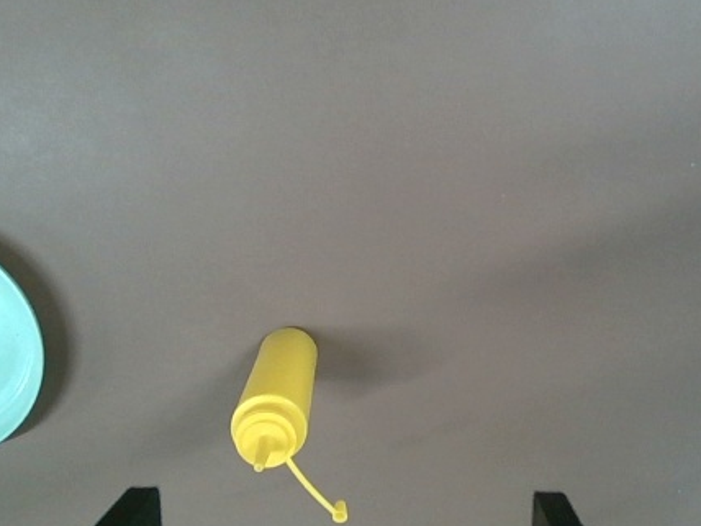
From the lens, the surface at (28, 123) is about 19 inches away.
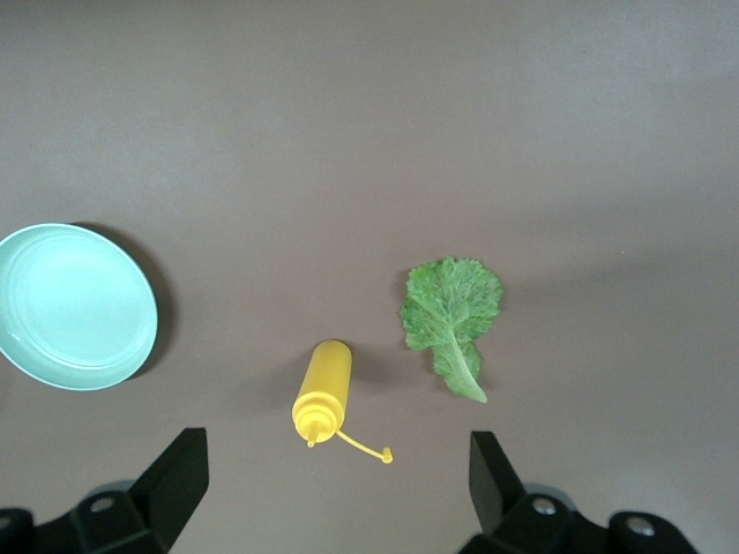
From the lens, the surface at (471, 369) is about 21 inches away.
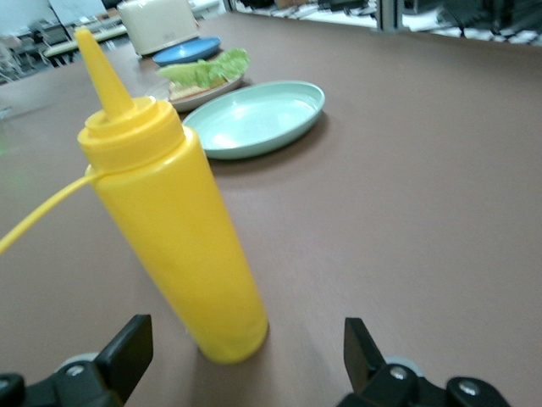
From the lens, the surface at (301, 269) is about 9 inches away.
